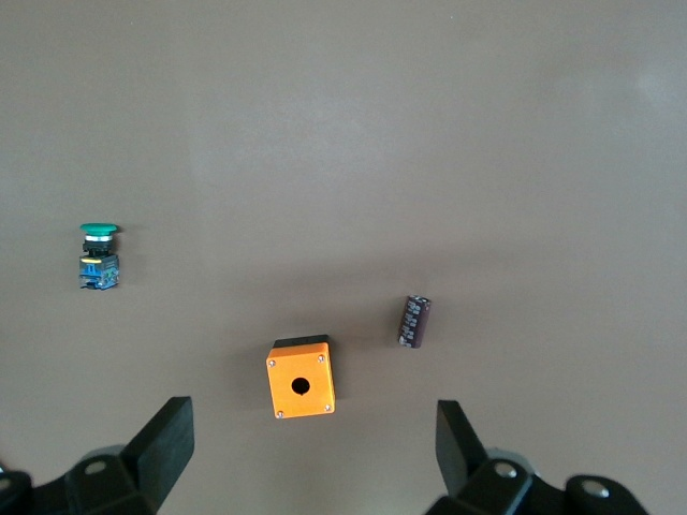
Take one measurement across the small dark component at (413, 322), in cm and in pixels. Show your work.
True size ~ 6.7 cm
Edges: (407, 347), (420, 296)
Size in the image = sqrt((420 - 407)**2 + (347 - 296)**2) = 53 px
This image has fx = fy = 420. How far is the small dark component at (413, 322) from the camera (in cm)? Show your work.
Depth = focal length * true size / size in the image = 420 * 6.7 / 53 = 53.1 cm
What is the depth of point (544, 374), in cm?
56.5
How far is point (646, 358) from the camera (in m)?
0.562
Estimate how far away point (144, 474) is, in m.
0.115
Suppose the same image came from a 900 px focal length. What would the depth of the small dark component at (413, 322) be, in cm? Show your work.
Depth = focal length * true size / size in the image = 900 * 6.7 / 53 = 113.8 cm
